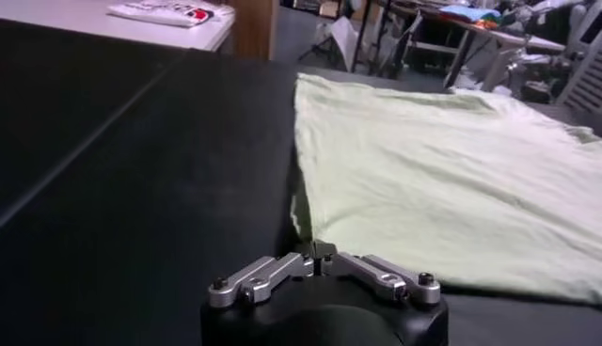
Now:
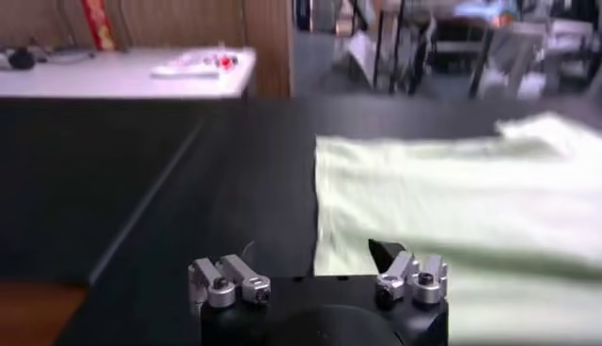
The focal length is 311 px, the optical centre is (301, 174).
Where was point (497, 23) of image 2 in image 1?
[480, 26]
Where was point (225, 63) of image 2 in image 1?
[199, 15]
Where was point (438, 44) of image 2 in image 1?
[418, 43]
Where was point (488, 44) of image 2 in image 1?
[467, 48]
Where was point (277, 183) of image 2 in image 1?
[245, 150]
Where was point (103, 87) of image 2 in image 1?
[44, 16]
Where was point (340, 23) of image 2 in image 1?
[326, 4]
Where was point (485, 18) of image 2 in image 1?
[471, 18]
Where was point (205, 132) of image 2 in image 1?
[166, 82]
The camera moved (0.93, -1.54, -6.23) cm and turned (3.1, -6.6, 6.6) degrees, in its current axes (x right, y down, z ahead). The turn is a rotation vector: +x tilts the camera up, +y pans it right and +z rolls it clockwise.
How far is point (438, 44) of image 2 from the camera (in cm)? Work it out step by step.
Same point in image 1: (418, 43)
Lens distortion: small
Without the rotation = (418, 43) rotated by (-3.1, 6.6, -6.6) degrees = (442, 42)
Shift in x = 442 - 438 = 4 px, too small to triangulate
Estimated depth ≈ 372.2 cm
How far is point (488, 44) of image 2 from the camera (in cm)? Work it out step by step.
Same point in image 1: (467, 48)
Lens distortion: small
Without the rotation = (467, 48) rotated by (-3.1, 6.6, -6.6) degrees = (496, 38)
Shift in x = 496 - 488 = 8 px, too small to triangulate
Estimated depth ≈ 219.4 cm
